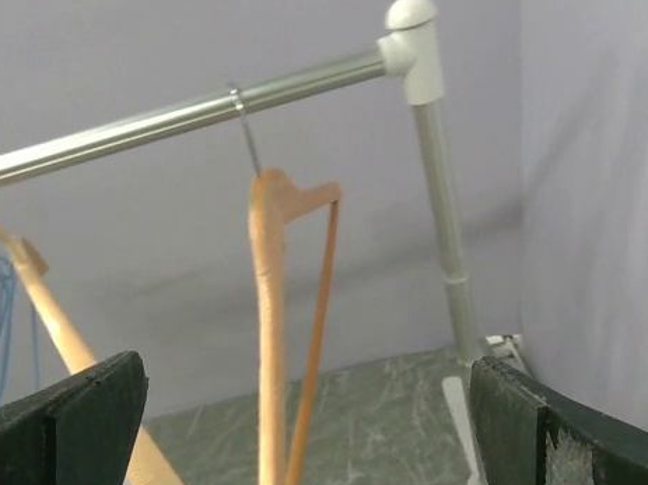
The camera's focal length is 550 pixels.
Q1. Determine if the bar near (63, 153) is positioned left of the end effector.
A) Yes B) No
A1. A

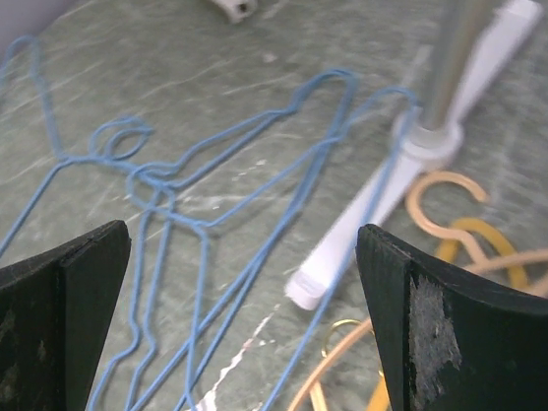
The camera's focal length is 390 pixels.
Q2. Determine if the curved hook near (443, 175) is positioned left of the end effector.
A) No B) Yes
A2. A

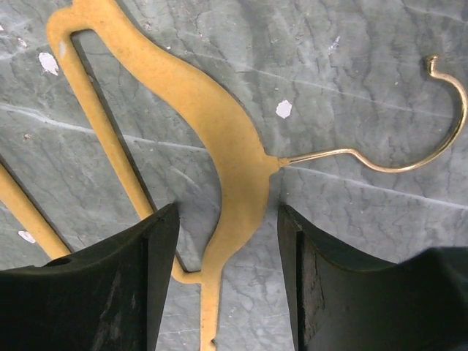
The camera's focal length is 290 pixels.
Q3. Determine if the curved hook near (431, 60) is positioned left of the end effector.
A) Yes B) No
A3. B

